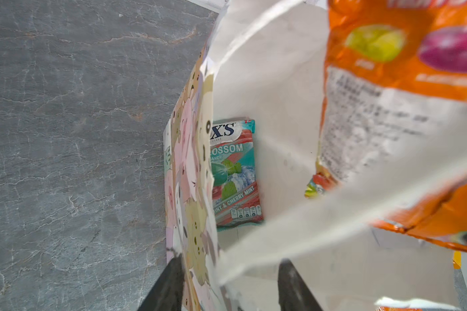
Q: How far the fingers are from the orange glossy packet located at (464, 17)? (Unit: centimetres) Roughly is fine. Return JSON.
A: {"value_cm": 11}
